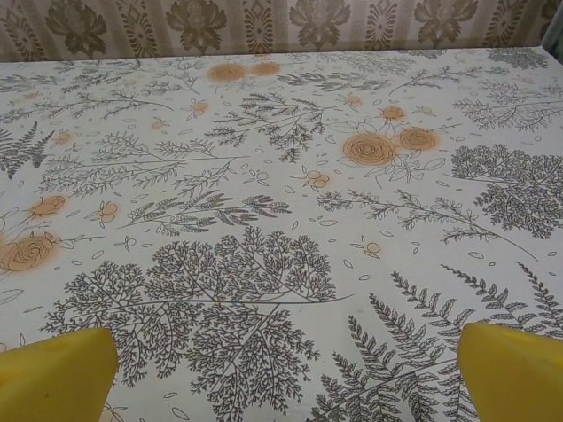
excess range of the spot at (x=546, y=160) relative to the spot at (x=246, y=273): 5.3 cm
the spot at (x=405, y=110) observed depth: 30.1 cm
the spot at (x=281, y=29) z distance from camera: 40.2 cm
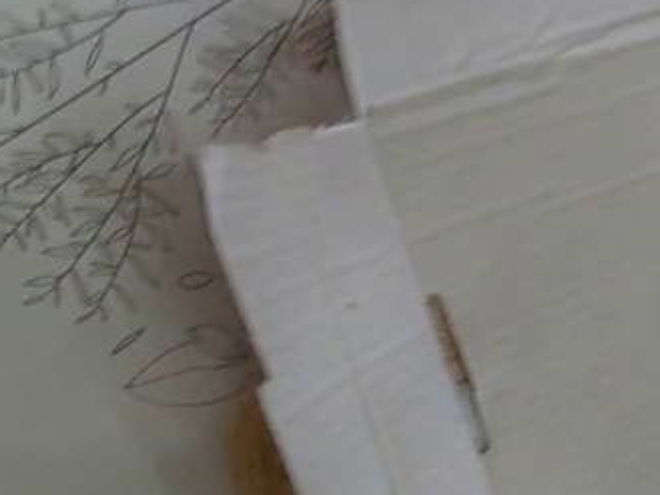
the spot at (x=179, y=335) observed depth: 16.8 cm
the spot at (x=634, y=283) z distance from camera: 19.6 cm
